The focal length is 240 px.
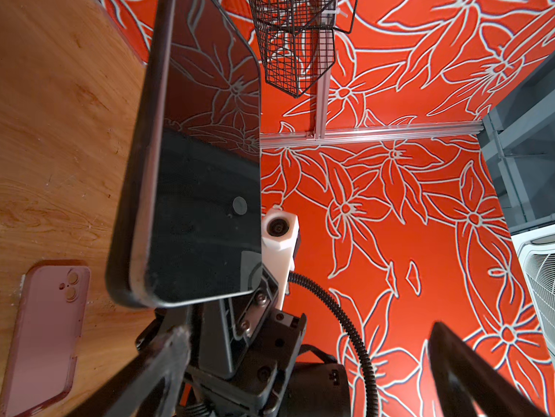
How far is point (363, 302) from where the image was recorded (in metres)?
0.664

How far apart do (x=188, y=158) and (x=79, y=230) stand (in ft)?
1.232

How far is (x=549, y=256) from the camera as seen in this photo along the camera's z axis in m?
1.531

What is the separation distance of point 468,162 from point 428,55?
39.4cm

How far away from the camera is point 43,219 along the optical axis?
0.330 metres

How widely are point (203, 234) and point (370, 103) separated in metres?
0.710

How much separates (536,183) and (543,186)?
65 mm

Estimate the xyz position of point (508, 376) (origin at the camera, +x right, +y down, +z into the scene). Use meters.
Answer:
(0.578, 0.391, 0.569)

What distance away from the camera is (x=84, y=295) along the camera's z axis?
0.377m

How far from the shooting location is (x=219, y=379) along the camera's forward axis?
136 mm

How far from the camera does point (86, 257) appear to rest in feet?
1.264

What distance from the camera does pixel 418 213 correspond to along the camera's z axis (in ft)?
2.327

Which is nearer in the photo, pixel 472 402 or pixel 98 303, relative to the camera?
pixel 472 402

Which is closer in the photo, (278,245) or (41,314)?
(278,245)

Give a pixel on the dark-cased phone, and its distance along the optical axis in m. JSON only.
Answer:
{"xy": [199, 198], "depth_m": 0.097}

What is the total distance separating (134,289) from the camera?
77mm

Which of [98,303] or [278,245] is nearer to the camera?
[278,245]

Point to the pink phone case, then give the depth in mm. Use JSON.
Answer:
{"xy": [45, 337], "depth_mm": 327}

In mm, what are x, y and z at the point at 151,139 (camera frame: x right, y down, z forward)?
(-41, -22, 85)
